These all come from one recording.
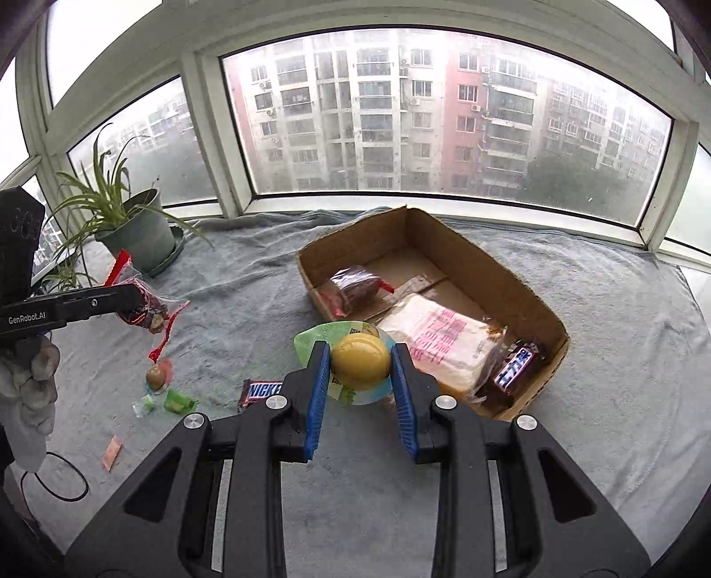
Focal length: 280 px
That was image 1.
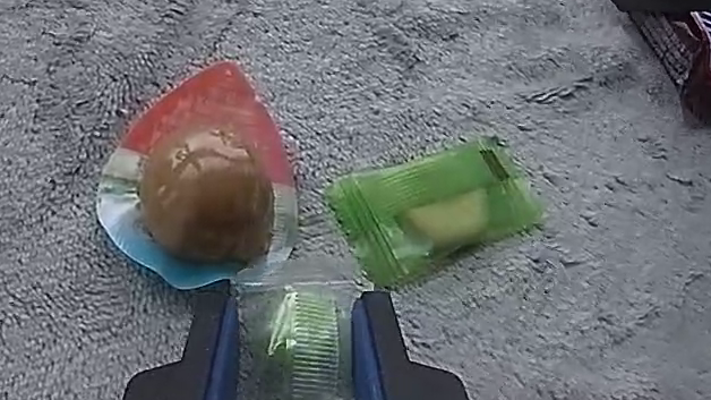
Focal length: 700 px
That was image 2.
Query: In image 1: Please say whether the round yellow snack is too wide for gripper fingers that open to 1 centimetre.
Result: Yep
